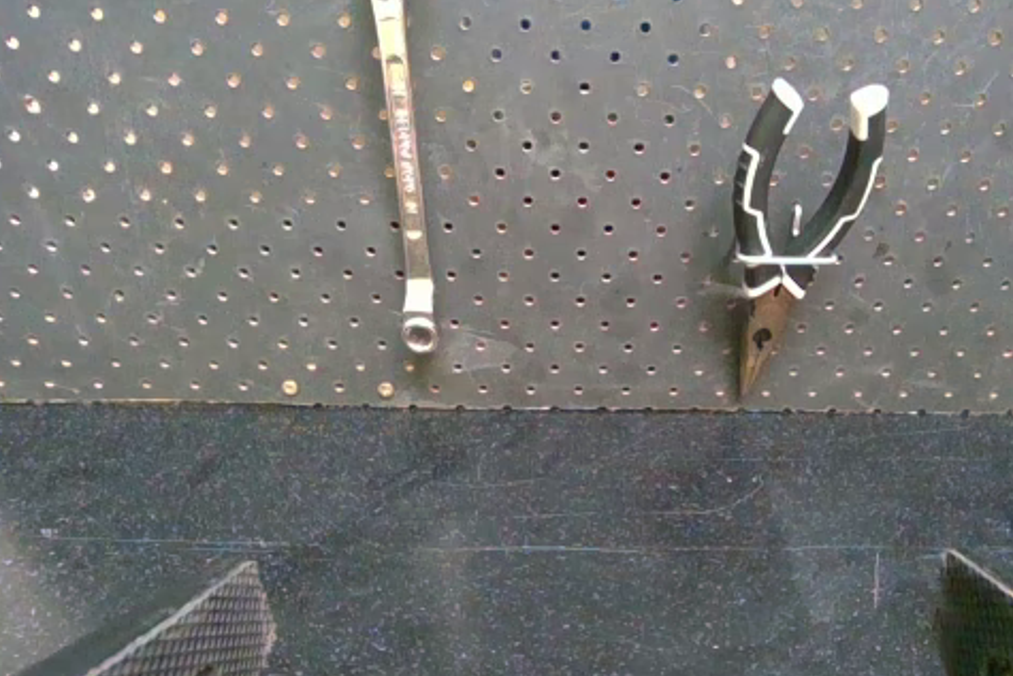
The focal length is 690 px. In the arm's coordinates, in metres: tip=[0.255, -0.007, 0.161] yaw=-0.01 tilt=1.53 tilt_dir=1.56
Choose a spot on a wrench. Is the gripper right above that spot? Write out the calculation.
Wrench: pixel (406, 150)
Where the gripper would land: below the picture
Error right in the picture ≈ -0.095 m
Error up in the picture ≈ 0.237 m
Picture right, in the arm's axes = (cos(yaw), sin(yaw)) = (cos(-0.01), sin(-0.01)) = (1.000, -0.010)
Picture up, in the arm's axes = (-sin(yaw), cos(yaw)) = (0.010, 1.000)
Move = error right * picture right + error up * picture up = -0.095 * (1.000, -0.010) + 0.237 * (0.010, 1.000) = (-0.093, 0.238) m
Target = tip + move = (0.255, -0.007) + (-0.093, 0.238) = (0.162, 0.231) m
Distance to move = sqrt((-0.093)^2 + 0.238^2) = 0.256 m
Lined up (within 0.02 m)? 0.256 >= 0.02, so no
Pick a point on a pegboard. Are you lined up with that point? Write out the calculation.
Pegboard: pixel (131, 212)
Where the gripper would land: below the picture
Error right in the picture ≈ -0.231 m
Error up in the picture ≈ 0.235 m
Picture right, in the arm's axes = (cos(yaw), sin(yaw)) = (cos(-0.01), sin(-0.01)) = (1.000, -0.010)
Picture up, in the arm's axes = (-sin(yaw), cos(yaw)) = (0.010, 1.000)
Move = error right * picture right + error up * picture up = -0.231 * (1.000, -0.010) + 0.235 * (0.010, 1.000) = (-0.229, 0.237) m
Target = tip + move = (0.255, -0.007) + (-0.229, 0.237) = (0.026, 0.230) m
Distance to move = sqrt((-0.229)^2 + 0.237^2) = 0.330 m
Lined up (within 0.02 m)? 0.330 >= 0.02, so no
